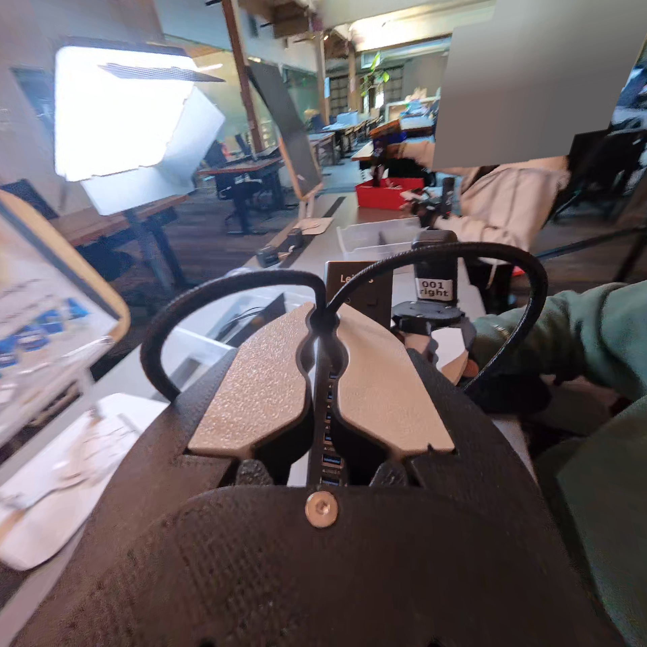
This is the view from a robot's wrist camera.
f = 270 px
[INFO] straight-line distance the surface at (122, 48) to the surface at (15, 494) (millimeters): 647
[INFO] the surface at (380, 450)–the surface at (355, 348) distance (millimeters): 37
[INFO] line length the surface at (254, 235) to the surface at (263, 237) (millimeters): 149
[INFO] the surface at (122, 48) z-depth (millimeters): 384
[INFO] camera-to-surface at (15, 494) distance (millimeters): 381
